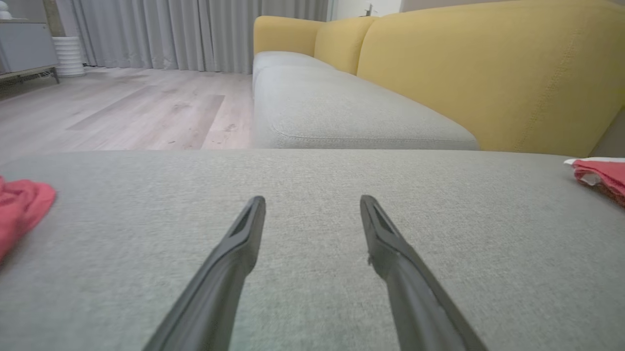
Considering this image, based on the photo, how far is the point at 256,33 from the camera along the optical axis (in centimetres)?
238.2

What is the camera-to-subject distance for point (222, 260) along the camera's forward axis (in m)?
0.07

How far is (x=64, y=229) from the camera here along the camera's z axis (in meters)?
0.16

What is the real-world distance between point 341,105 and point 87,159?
0.51m

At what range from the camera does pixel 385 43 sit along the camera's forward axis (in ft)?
3.75

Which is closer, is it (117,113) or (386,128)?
(386,128)

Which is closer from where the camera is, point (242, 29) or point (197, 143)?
point (197, 143)

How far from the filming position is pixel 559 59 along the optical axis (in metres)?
0.48

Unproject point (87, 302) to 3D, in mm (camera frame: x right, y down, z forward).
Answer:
(-118, 61, 119)

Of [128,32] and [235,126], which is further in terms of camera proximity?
[128,32]

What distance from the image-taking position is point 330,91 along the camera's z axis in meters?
0.72

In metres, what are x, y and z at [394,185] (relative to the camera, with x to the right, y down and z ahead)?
(0.084, 0.000, 0.244)

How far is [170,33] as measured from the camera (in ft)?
9.37

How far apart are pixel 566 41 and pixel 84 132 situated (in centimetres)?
186.6

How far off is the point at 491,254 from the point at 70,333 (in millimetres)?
254

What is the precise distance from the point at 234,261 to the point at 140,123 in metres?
1.67

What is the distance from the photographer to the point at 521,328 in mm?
125

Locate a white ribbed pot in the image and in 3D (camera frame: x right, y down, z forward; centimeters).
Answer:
[68, 56], at (-234.0, -124.4, 213.6)
